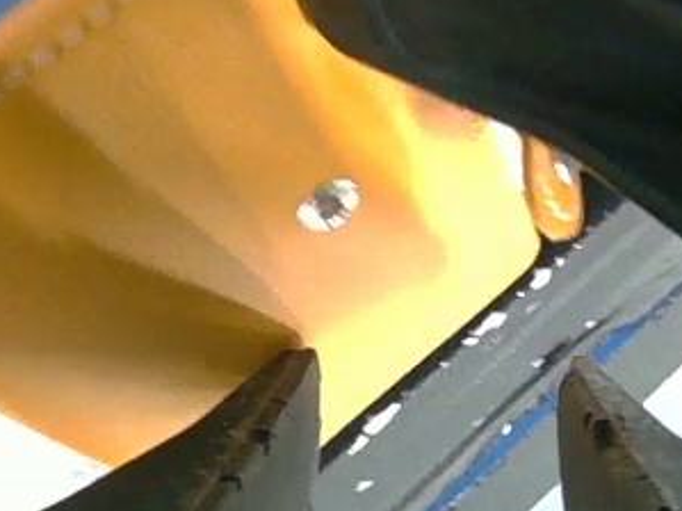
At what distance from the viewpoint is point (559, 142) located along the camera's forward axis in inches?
3.53

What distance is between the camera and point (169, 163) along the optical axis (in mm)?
106

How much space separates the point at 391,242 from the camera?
0.141 meters

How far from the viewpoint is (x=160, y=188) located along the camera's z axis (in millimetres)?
108

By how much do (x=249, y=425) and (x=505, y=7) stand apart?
0.055 meters

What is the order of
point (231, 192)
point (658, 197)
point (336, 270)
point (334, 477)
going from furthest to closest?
point (334, 477) → point (336, 270) → point (231, 192) → point (658, 197)

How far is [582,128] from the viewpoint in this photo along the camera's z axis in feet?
0.287

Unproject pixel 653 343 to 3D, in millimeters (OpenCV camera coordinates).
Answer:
(96, 27, 291)

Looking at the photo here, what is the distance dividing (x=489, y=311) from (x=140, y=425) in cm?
10.4

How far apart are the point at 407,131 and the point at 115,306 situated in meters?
0.042

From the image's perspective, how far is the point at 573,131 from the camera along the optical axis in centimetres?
8.8

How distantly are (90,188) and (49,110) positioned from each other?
0.037 ft

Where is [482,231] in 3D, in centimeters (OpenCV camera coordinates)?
(2.3, -0.4, 15.4)

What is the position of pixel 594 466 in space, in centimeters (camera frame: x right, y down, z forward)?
(2.7, 2.2, 10.1)

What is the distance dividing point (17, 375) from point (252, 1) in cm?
5.1

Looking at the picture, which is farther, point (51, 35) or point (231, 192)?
point (231, 192)

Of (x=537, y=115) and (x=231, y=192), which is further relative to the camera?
(x=231, y=192)

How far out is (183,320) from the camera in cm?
12.6

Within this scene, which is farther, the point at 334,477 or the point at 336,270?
the point at 334,477

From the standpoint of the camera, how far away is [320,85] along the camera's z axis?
0.110 m

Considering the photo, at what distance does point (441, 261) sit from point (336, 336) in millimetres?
20

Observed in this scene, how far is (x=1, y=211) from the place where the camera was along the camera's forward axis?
9.8 centimetres

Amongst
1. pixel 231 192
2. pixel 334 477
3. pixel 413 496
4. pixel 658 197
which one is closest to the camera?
pixel 658 197
